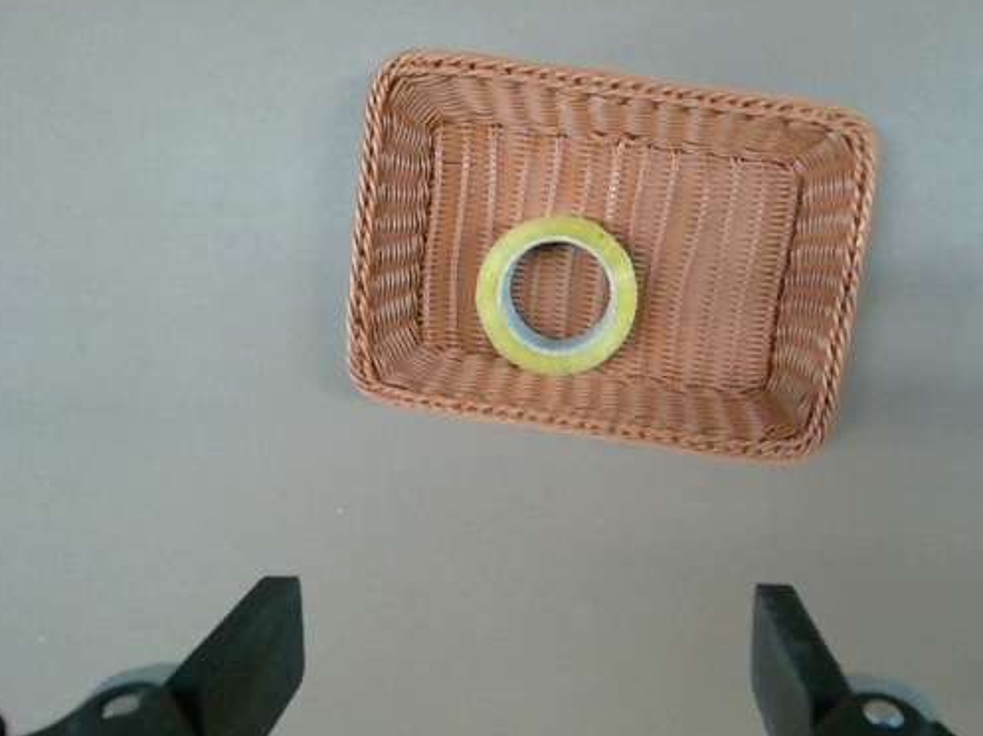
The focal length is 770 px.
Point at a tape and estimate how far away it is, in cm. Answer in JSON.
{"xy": [529, 349], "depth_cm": 56.8}
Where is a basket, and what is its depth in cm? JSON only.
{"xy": [736, 194], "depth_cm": 57.0}
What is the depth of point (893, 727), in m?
0.101
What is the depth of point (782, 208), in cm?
56.9
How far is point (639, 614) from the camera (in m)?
0.626
